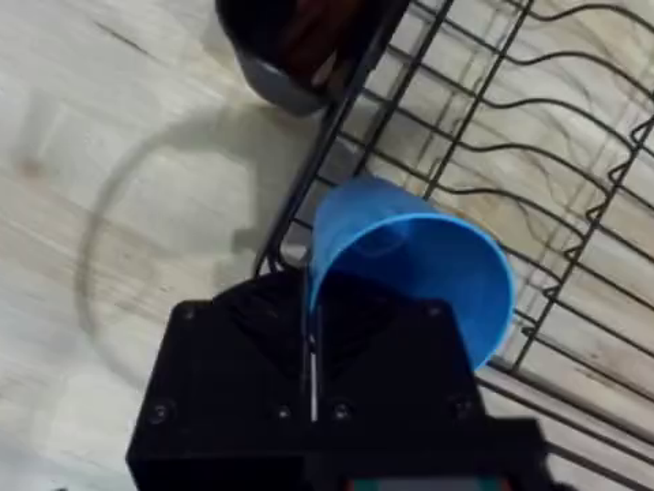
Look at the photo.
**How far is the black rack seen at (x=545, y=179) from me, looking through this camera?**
12.8 in.

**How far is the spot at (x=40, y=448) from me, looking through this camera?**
11.3 in.

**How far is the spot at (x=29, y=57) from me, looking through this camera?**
9.8 in.

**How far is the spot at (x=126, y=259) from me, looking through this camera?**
10.9 in.

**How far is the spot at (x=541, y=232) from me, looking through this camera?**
13.0 in.

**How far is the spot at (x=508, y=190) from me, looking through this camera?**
12.6 in.

